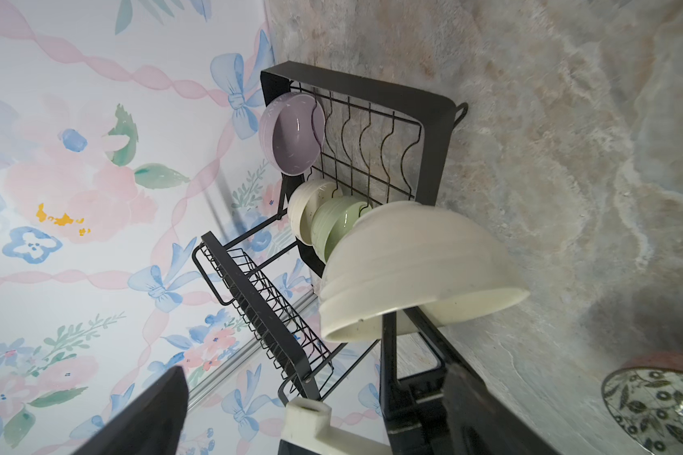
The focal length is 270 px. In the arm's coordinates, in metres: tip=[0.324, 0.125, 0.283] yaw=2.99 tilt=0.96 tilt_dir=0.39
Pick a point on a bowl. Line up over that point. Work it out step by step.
Bowl: pixel (291, 132)
Where the gripper would land: (609, 104)
Gap right in the image ≈ -0.303 m
Gap up in the image ≈ -0.142 m
Image right, in the arm's axes = (cos(yaw), sin(yaw)) = (cos(2.99), sin(2.99)) = (-0.989, 0.151)
Image up, in the arm's axes = (-sin(yaw), cos(yaw)) = (-0.151, -0.989)
Move = gap right × image right + gap up × image up = -0.303 × (-0.989, 0.151) + (-0.142) × (-0.151, -0.989) = (0.321, 0.095) m
New position = tip + move = (0.324, 0.125) + (0.321, 0.095) = (0.645, 0.220) m
Length of the move = √(0.321² + 0.095²) = 0.335 m
Lined up to begin with (within 0.02 m)? 0.335 ≥ 0.02, so no
